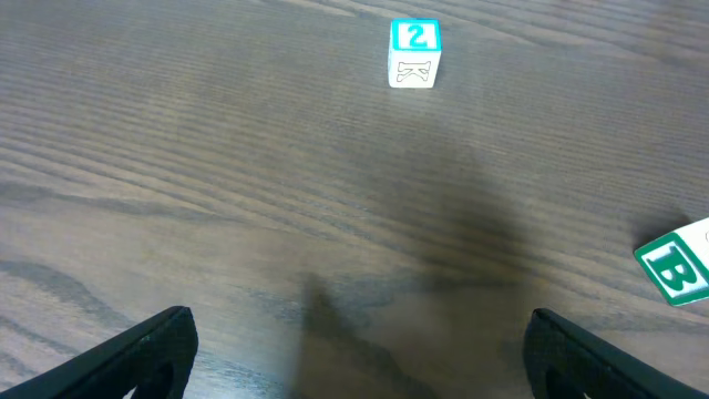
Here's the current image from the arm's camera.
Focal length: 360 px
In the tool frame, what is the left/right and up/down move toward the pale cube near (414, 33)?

right by 3.5 cm and up by 6.7 cm

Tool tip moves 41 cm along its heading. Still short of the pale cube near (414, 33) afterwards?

no

